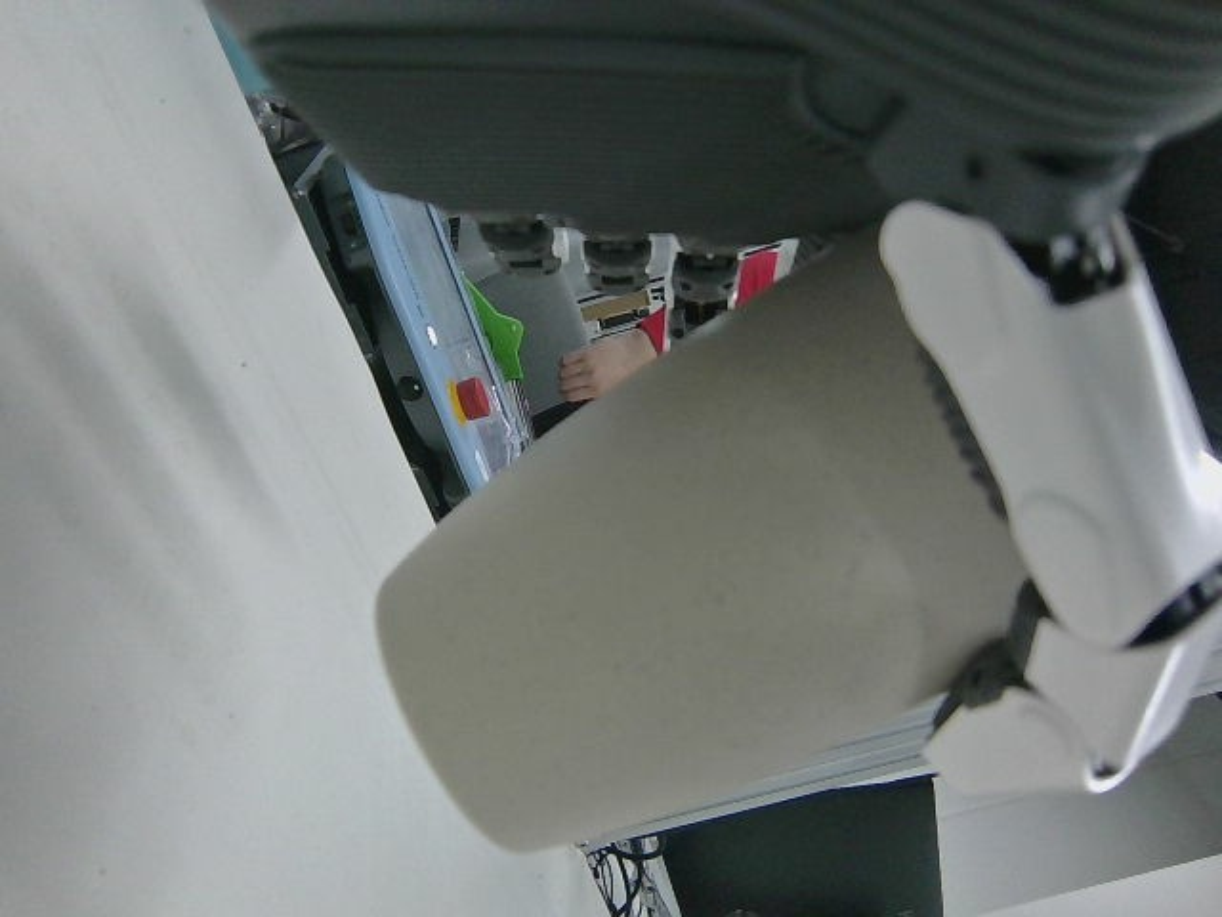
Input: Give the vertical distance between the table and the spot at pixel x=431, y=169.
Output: It's 13.3 cm up.
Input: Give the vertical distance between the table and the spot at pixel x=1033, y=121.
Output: Its height is 17.8 cm.
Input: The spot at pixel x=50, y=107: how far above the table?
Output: It's 0.0 cm up.
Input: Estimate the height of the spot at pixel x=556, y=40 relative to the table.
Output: Its height is 14.8 cm.
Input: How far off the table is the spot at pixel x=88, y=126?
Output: Its height is 0.0 cm.
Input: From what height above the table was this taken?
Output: It's 14.8 cm up.
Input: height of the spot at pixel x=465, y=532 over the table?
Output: Its height is 11.4 cm.
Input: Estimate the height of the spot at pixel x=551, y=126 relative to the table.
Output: It's 14.5 cm up.
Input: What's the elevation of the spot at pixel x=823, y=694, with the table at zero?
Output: Its height is 16.0 cm.
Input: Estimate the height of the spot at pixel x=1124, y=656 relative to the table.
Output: It's 18.8 cm up.
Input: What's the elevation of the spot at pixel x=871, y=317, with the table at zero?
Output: It's 17.7 cm up.
